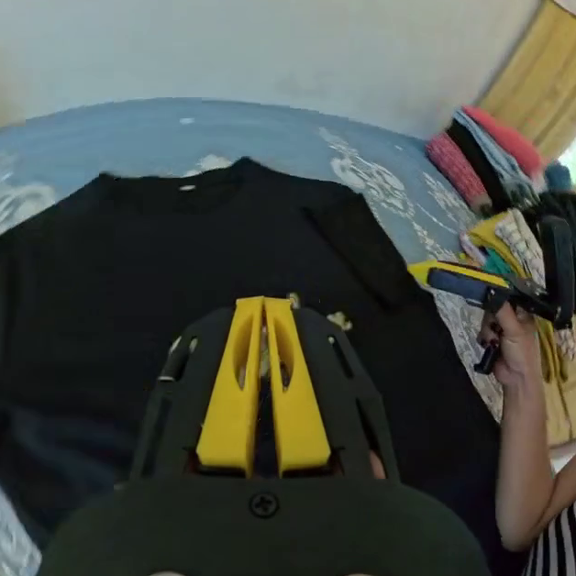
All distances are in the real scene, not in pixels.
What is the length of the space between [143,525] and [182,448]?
0.024 metres

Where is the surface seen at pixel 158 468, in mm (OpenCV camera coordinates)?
(-33, 46, 50)

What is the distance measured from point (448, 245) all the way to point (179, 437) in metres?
0.833

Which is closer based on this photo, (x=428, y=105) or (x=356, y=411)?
(x=356, y=411)

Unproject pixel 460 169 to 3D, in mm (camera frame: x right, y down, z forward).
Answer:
(763, -531, 935)

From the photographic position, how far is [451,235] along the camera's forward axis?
0.739 metres

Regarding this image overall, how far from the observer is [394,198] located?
695mm

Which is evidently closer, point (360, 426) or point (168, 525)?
point (168, 525)

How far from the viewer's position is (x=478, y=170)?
88.3cm

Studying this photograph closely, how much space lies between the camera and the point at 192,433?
61mm

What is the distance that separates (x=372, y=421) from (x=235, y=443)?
41 millimetres

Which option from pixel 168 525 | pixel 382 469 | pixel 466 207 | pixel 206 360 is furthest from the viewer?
pixel 466 207

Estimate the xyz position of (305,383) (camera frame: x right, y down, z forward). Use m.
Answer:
(0.006, 0.031, 0.079)

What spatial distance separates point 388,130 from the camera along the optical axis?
3.627ft

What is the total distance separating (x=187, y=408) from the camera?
0.222 ft

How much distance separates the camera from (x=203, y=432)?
0.203ft

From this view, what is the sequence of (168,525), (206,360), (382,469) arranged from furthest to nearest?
(206,360) → (382,469) → (168,525)

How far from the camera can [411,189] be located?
788 millimetres

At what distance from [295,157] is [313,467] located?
0.656m

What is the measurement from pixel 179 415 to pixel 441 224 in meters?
0.897

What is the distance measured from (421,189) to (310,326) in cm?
94.3

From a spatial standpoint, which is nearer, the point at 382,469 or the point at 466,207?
the point at 382,469

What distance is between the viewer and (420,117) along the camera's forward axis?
3.637 feet
